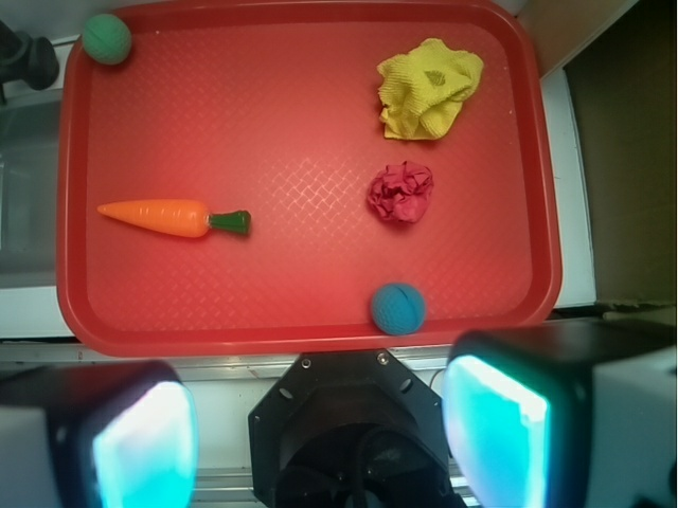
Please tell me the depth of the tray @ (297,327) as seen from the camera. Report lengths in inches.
11.0 inches

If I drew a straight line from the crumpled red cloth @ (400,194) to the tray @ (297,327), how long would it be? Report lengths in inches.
5.2 inches

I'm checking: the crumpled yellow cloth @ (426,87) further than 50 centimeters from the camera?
nope

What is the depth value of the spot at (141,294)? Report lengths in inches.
10.9 inches

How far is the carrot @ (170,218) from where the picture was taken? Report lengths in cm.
26.4 centimeters

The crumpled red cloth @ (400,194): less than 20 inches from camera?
yep

